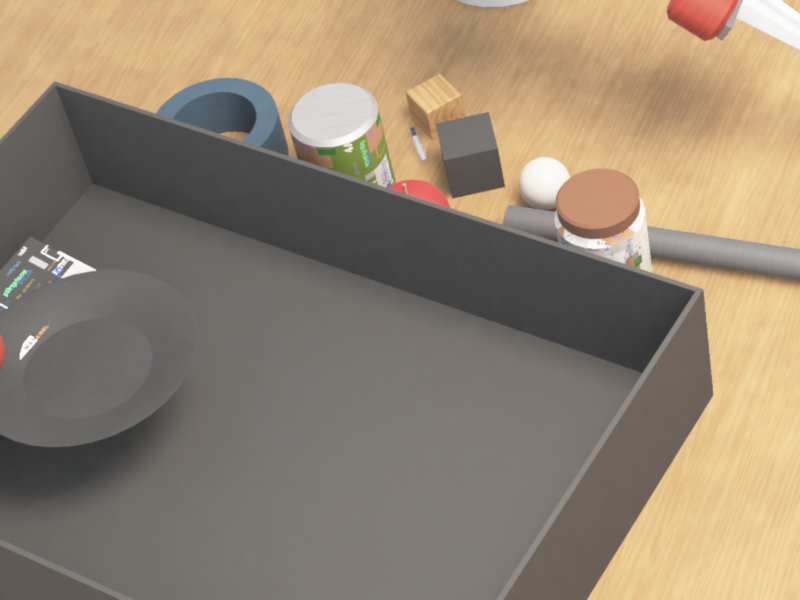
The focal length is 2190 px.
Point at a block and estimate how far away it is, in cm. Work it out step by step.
Pixel: (470, 155)
Opposite edges: (462, 118), (479, 192)
Size in pixels = sqrt((479 - 462)**2 + (192 - 118)**2) = 76 px
Actual size ~ 6.3 cm
Distance from the camera = focal length * actual size / size in pixels = 2190 * 6.3 / 76 = 181.5 cm
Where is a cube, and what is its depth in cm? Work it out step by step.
Pixel: (434, 104)
Opposite edges: (419, 85), (447, 120)
Size in pixels = sqrt((447 - 419)**2 + (120 - 85)**2) = 45 px
Actual size ~ 3.9 cm
Distance from the camera = focal length * actual size / size in pixels = 2190 * 3.9 / 45 = 189.8 cm
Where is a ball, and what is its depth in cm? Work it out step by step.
Pixel: (542, 182)
Opposite edges: (530, 205), (552, 159)
Size in pixels = sqrt((552 - 530)**2 + (205 - 159)**2) = 51 px
Actual size ~ 4.1 cm
Distance from the camera = focal length * actual size / size in pixels = 2190 * 4.1 / 51 = 176.1 cm
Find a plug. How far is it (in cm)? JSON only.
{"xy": [418, 146], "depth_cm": 187.1}
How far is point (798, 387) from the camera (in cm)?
164.0
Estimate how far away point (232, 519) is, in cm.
164.2
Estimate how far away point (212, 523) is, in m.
1.643
